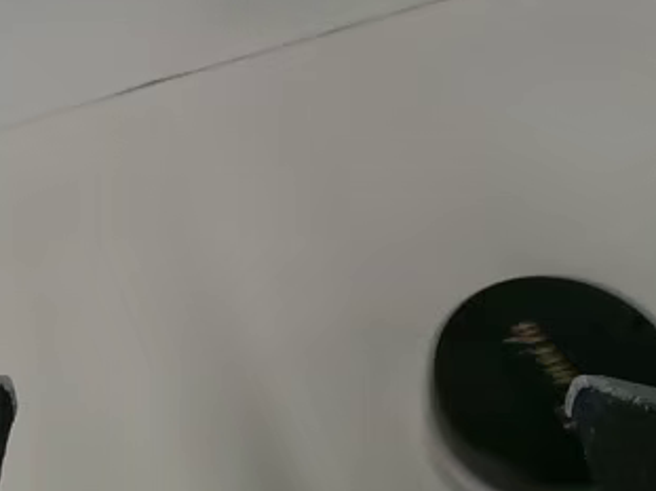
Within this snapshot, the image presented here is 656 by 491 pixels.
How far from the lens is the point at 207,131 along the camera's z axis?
10.70 inches

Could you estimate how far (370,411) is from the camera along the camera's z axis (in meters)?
0.199

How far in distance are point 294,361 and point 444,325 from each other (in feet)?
0.140

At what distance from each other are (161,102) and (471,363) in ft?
0.505

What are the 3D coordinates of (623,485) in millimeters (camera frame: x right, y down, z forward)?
(31, 26, 91)

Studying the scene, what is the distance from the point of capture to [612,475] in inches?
3.66

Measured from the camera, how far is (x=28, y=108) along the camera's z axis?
286 mm

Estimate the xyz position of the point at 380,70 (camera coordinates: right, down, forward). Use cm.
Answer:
(1.6, -5.7, 28.7)

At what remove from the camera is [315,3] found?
31.3cm

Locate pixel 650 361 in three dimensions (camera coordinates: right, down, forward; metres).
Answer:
(0.066, 0.024, 0.180)

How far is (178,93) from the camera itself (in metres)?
0.285

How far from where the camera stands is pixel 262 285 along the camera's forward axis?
22.7cm

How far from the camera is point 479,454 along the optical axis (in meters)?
0.169

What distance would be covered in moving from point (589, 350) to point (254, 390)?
0.078 m

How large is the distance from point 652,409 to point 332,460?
0.377ft

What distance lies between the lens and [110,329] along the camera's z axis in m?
0.220
